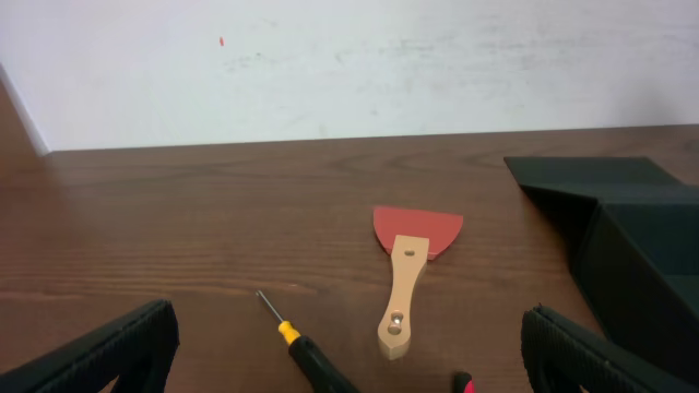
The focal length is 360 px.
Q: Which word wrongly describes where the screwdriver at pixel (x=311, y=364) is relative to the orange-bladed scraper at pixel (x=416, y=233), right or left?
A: right
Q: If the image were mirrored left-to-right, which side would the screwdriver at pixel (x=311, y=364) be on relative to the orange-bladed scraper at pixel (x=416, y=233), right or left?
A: right
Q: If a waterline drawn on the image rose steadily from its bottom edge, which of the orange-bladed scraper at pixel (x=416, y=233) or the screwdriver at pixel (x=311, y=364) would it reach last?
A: the orange-bladed scraper
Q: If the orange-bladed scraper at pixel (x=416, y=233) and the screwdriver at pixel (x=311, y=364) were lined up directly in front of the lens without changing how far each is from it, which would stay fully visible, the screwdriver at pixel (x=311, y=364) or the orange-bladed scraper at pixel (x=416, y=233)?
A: the screwdriver
